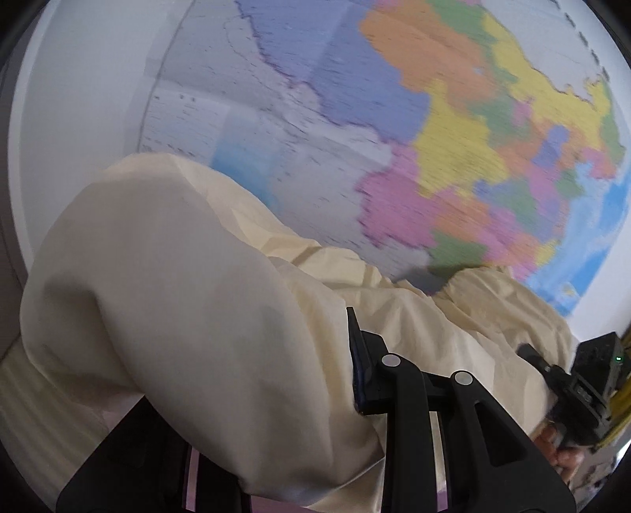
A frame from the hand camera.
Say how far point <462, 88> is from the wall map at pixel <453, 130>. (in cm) 5.4
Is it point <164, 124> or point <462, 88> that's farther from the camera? point <164, 124>
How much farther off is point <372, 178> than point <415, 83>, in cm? 7.4
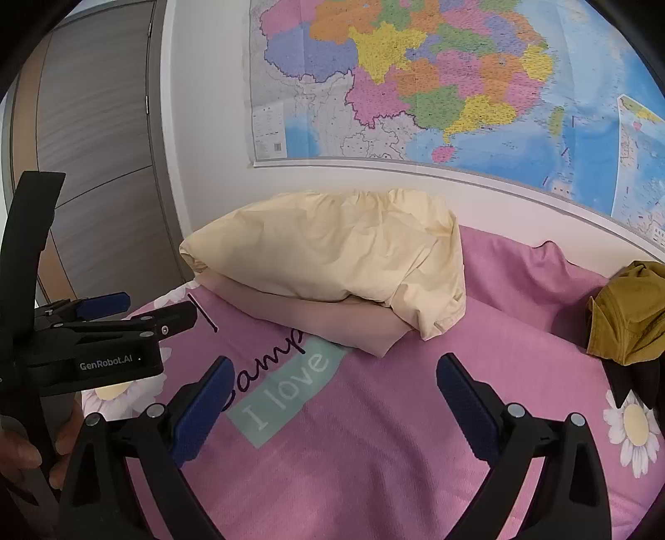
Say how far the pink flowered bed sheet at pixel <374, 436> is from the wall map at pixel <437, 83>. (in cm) 44.7
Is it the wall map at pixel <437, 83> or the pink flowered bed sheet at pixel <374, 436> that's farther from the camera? wall map
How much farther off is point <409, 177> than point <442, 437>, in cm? 22.5
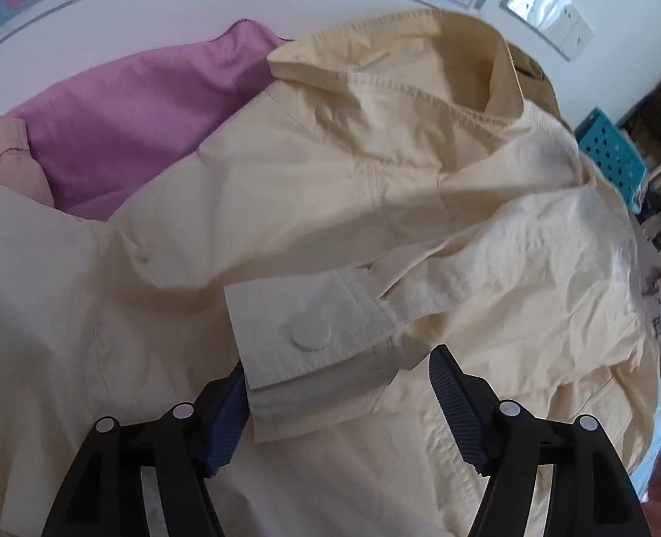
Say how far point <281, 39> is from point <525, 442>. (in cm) 29.9
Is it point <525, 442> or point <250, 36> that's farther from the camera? point <250, 36>
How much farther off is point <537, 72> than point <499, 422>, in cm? 19.0
